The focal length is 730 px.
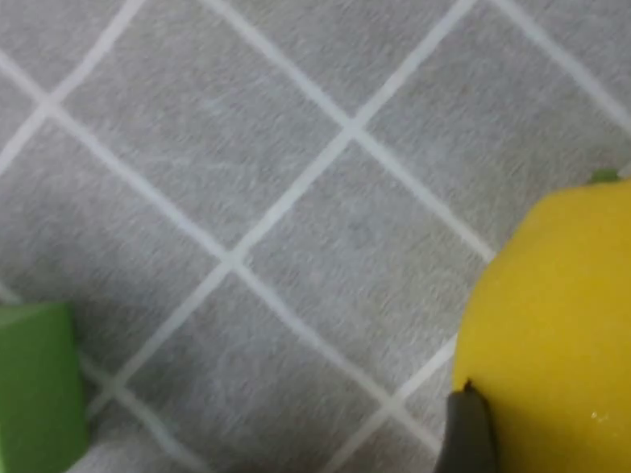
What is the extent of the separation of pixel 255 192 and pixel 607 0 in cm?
8.2

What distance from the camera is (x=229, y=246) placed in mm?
161

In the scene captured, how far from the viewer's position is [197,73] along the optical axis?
6.18 inches

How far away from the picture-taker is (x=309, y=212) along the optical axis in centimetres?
15.7

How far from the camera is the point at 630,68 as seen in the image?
14.6 centimetres

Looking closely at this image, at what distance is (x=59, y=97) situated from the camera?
0.529 ft

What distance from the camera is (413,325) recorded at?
6.19 inches

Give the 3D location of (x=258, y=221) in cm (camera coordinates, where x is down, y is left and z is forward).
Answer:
(-0.3, 1.2, 15.9)

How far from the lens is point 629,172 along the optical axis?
0.488 ft

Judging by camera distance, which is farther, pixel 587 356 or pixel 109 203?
pixel 109 203

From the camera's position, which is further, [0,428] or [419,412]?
[419,412]

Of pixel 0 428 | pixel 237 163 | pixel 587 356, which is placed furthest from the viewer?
pixel 237 163

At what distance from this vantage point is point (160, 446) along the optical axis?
0.168 meters

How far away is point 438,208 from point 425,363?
0.034 meters

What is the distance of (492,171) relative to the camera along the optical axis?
0.152 meters

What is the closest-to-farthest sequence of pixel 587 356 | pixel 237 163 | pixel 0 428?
pixel 587 356 < pixel 0 428 < pixel 237 163

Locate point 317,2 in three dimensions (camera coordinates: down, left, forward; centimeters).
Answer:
(-4.8, -0.1, 15.2)

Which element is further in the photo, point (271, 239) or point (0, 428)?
point (271, 239)

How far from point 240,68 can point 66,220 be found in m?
0.050

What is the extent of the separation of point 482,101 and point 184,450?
101 mm

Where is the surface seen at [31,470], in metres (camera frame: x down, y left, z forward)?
(0.045, 0.054, 0.145)

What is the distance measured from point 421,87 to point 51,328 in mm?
92

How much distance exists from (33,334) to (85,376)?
0.021 m
